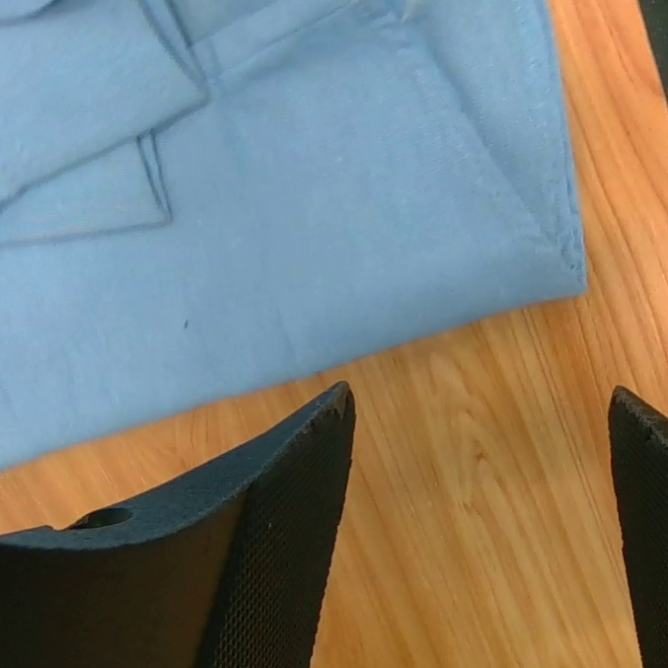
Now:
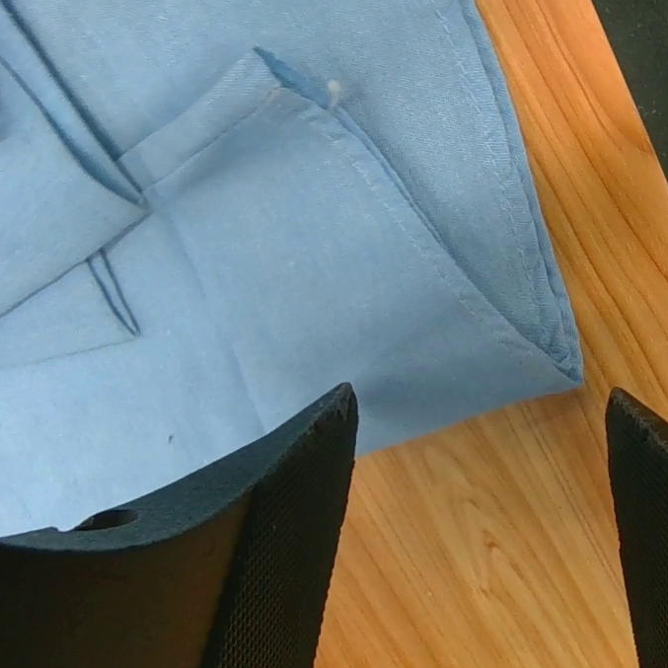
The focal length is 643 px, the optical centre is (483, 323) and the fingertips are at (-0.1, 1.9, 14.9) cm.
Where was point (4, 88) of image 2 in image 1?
out of view
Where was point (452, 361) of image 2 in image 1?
[477, 254]
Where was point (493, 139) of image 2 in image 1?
[537, 65]
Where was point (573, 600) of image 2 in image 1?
[549, 516]
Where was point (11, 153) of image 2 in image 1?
[93, 20]
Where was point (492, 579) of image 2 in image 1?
[476, 493]
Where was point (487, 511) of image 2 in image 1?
[481, 421]
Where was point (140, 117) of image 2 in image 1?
[216, 13]
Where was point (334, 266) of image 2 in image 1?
[381, 164]
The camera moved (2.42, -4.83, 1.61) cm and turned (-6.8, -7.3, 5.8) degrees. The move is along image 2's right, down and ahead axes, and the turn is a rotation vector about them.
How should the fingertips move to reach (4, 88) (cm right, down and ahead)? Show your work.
Match in image 1: out of view, so can't triangulate
Estimated depth: about 14.9 cm
Right of the camera: about -11.3 cm
Down from the camera: about -5.5 cm
From the fingertips = (right, down, depth) - fingertips = (-11.3, -5.5, 14.9) - (-0.1, 1.9, 14.9) = (-11.2, -7.4, 0.0) cm
Between the fingers? no
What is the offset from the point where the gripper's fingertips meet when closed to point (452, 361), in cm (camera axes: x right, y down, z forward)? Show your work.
Match in image 1: (477, 254)
Lens distortion: small
With the camera's turn undone = (477, 254) rotated by (6.8, 7.3, -5.8) degrees = (549, 172)
Disparity in y = 172 - 361 = -189 px
Pixels from centre = 172 - 323 = -151 px
Depth = (focal length * move down - pixels from centre * move ahead) / disparity = (643 * (-4.83) - (-151) * 1.61) / (-189) = (-3105.69 - (-243.11)) / (-189) = -2862.58 / (-189) = 15.1 cm
Right of the camera = (x - centre x) * depth / focal length = (452 - 483) * 15.1 / 643 = -0.7 cm
Down from the camera = (y - centre y) * depth / focal length = (361 - 323) * 15.1 / 643 = 0.9 cm
From the fingertips = (right, down, depth) - fingertips = (-0.7, 0.9, 15.1) - (-0.1, 1.9, 14.9) = (-0.6, -1.0, 0.2) cm
Between the fingers? maybe
